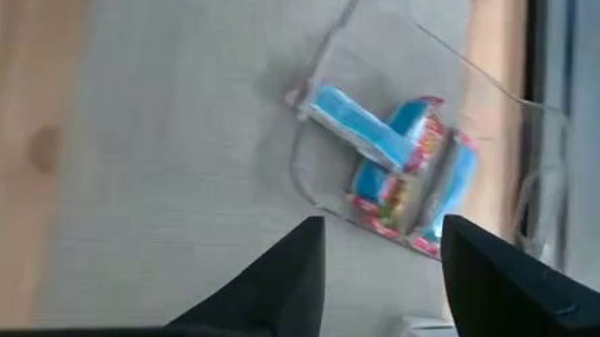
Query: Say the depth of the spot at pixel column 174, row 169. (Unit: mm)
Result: The depth is 349mm.
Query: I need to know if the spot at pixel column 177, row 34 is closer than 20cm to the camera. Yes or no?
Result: No
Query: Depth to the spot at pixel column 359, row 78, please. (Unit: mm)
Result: Maybe 416mm.
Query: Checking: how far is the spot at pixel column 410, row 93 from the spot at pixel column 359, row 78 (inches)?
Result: Roughly 2.4in.
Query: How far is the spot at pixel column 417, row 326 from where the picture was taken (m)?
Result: Depth: 0.411m.
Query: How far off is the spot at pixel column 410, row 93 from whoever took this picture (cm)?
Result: Around 43.9cm.
